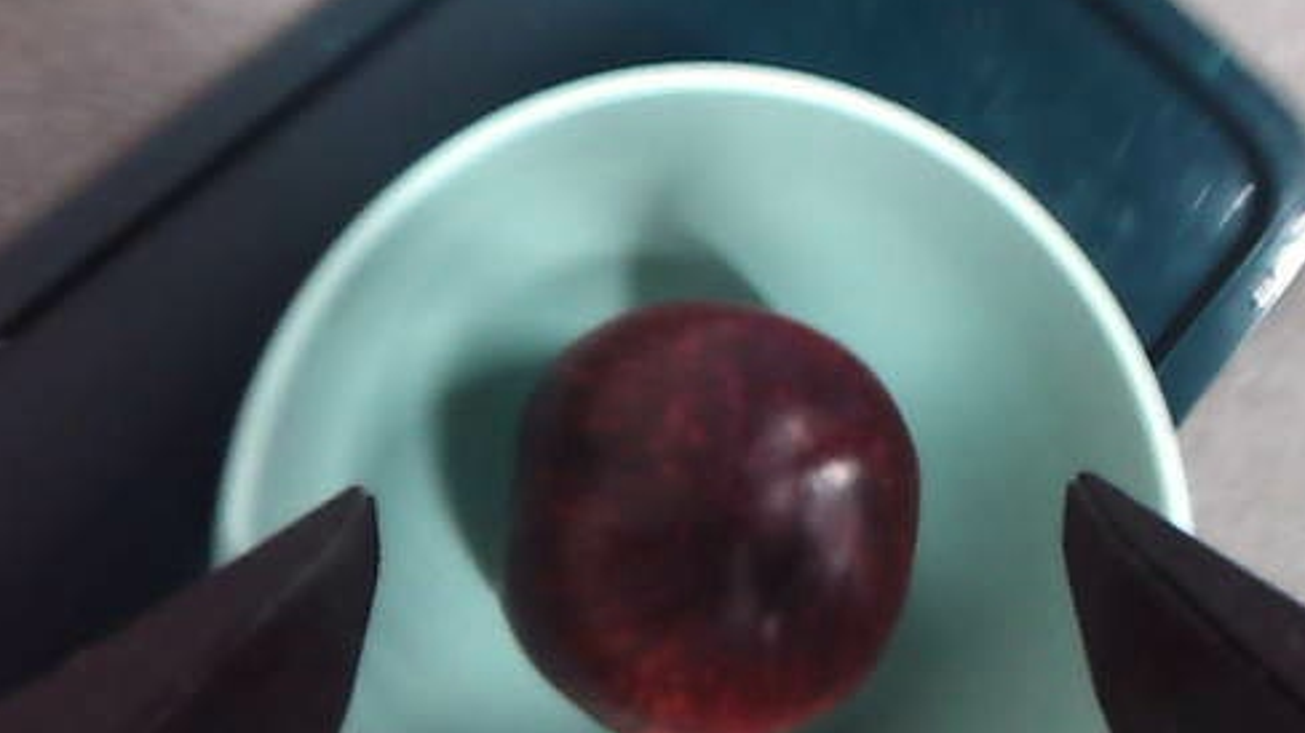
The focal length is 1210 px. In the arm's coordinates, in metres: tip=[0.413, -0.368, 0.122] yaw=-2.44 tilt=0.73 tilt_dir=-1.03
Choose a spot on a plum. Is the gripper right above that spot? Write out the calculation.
Plum: pixel (712, 525)
Spot straight below the gripper: (704, 545)
Error right in the image ~ 0.001 m
Error up in the image ~ 0.003 m
Image right, in the arm's axes = (cos(yaw), sin(yaw)) = (cos(-2.44), sin(-2.44)) = (-0.764, -0.645)
Image up, in the arm's axes = (-sin(yaw), cos(yaw)) = (0.645, -0.764)
Move = error right * image right + error up * image up = 0.001 * (-0.764, -0.645) + 0.003 * (0.645, -0.764) = (0.001, -0.003) m
Target = tip + move = (0.413, -0.368) + (0.001, -0.003) = (0.414, -0.371) m
Length of the move = sqrt(0.001**2 + (-0.003)**2) = 0.003 m
Lined up (within 0.02 m)? 0.003 < 0.02, so yes
